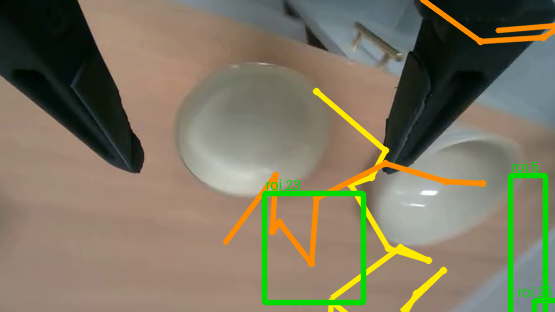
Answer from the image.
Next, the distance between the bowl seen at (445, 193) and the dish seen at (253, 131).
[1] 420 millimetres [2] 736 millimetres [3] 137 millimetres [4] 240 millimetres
4
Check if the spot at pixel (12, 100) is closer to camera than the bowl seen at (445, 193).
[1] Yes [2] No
1
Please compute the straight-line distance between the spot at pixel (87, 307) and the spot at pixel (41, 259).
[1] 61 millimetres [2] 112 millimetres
2
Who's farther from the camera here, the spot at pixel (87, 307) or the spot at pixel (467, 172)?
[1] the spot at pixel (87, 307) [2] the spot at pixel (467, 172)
1
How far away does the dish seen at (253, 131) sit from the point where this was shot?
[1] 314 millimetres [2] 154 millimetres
1
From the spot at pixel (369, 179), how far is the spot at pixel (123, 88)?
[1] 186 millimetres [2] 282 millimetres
2
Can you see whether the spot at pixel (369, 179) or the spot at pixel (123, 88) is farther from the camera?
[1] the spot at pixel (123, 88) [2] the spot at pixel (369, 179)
2
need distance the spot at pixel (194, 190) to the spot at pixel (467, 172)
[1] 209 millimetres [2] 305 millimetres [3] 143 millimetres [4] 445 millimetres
2
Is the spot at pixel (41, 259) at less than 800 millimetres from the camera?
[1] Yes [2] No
1
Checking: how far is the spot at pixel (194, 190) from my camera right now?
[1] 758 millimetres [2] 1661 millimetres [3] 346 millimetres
3
